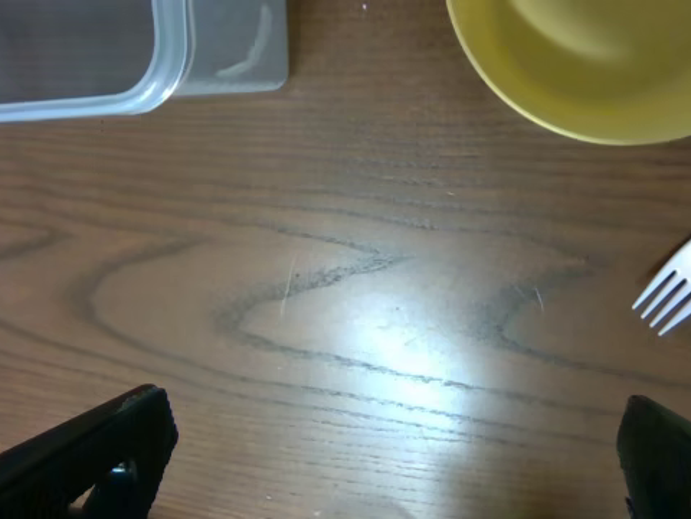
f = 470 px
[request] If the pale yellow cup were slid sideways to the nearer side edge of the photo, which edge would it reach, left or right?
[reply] Right.
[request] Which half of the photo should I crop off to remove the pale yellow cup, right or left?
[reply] Right.
